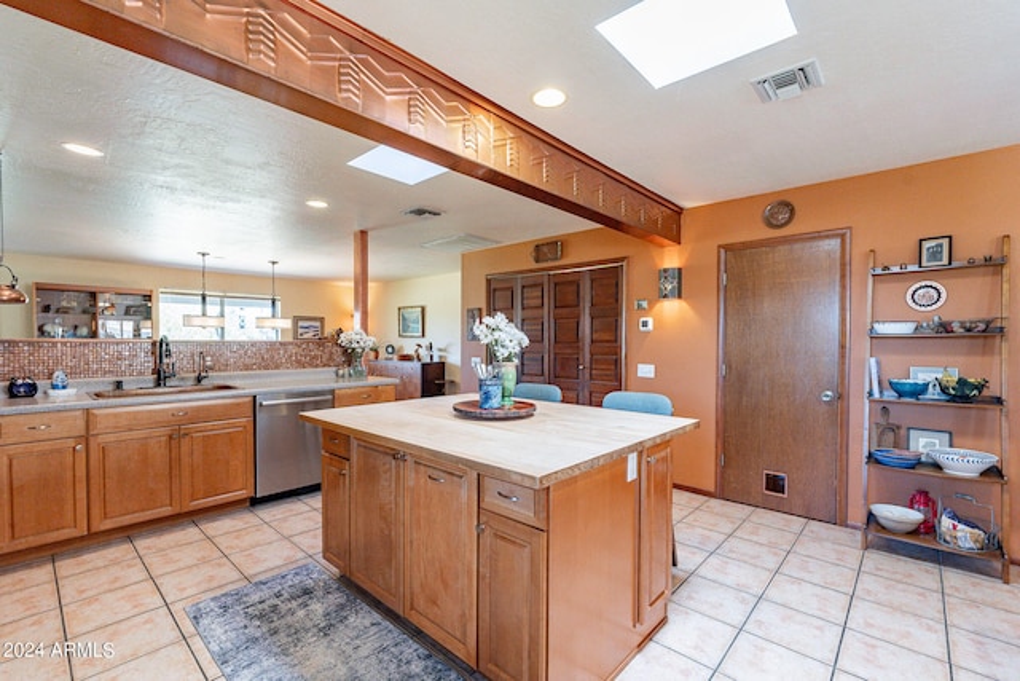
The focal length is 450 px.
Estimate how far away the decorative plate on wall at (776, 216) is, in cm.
342.6
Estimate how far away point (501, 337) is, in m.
2.352
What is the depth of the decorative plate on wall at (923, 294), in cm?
289.4
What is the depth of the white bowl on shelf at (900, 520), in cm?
275.7
